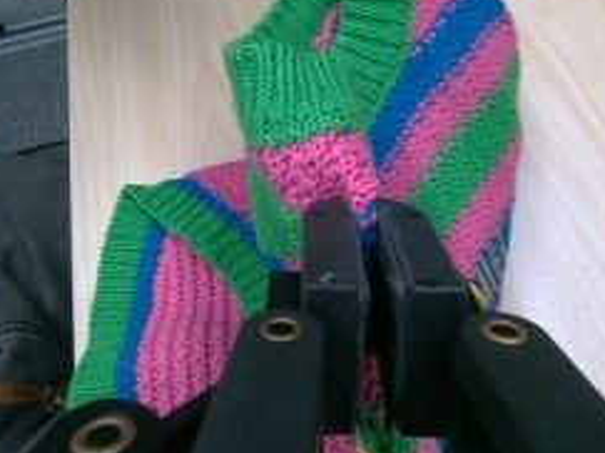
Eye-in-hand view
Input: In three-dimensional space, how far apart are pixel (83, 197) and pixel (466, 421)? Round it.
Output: 21 cm
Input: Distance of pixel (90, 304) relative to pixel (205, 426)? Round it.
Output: 18 cm
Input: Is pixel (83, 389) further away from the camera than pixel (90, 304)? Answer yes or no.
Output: no
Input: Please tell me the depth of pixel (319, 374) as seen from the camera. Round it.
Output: 6 cm
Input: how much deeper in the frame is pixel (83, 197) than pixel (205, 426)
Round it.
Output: 18 cm
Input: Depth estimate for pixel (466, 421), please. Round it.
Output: 7 cm
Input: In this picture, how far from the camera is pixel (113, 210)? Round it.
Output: 23 cm
